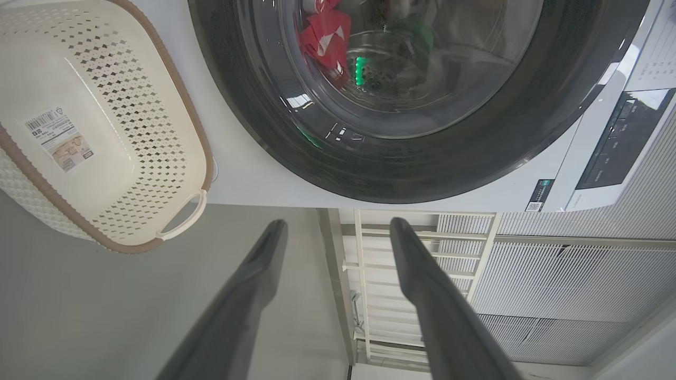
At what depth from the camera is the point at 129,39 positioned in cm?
31.6

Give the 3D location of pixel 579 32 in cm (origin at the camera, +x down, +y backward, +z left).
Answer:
(-15.2, -24.1, -24.0)

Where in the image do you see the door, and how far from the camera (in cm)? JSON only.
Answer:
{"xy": [423, 163], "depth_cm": 33.6}

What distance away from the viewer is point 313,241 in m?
1.270

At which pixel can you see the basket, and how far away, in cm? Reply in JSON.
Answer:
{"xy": [132, 105], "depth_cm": 38.2}

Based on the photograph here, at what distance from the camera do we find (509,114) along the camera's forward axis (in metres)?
0.295

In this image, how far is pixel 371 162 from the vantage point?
13.62 inches

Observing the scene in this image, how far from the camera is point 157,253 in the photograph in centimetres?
45.8

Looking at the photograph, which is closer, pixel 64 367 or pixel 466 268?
pixel 64 367

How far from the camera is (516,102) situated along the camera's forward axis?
0.950 feet

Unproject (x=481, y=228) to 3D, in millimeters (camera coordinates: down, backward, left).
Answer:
(238, -1390, -779)

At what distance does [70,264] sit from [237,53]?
1.179 ft

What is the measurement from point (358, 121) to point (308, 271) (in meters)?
0.979

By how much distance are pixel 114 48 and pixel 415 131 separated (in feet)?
1.365

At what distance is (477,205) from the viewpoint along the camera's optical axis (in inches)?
15.79

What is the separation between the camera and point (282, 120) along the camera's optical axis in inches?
12.81

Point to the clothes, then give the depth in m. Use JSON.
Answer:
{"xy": [325, 31], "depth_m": 0.364}

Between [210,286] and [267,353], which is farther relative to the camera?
[267,353]

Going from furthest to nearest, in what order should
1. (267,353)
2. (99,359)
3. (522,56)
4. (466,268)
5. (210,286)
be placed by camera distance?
(466,268) → (267,353) → (210,286) → (99,359) → (522,56)

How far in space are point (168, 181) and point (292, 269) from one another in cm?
70.6
